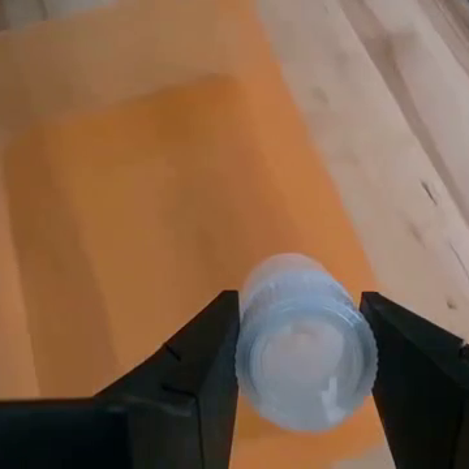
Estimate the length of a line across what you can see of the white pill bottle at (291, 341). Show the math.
True span: about 2.9 cm
Endpoints: (239, 338), (376, 348)
Span in pixels = sqrt((376 - 239)^2 + (348 - 338)^2) = 137 px
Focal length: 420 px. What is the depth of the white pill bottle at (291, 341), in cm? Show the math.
Distance from the camera = focal length * true span / span in pixels = 420 * 2.9 / 137 = 8.9 cm
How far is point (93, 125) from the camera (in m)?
0.28
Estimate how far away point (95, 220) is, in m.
0.26
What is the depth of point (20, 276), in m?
0.25
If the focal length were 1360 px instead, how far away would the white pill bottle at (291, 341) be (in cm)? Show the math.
Distance from the camera = focal length * true span / span in pixels = 1360 * 2.9 / 137 = 28.8 cm
